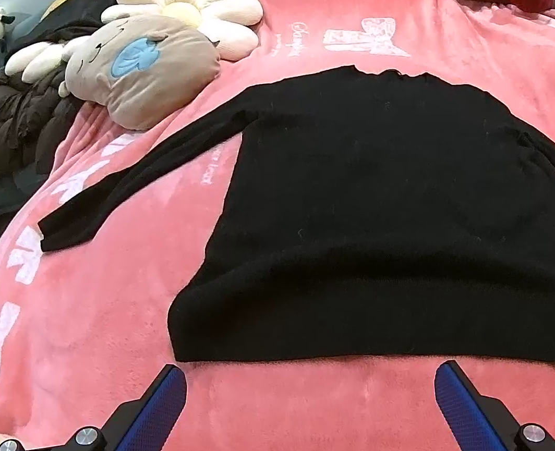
Along the camera's viewing axis, the pink blanket seen at column 300, row 450 is 15.8 cm out.
Measured from the camera, pixel column 280, row 74 is 60.2 cm away.
From the lens, pixel column 334, row 308 is about 20.8 cm away.
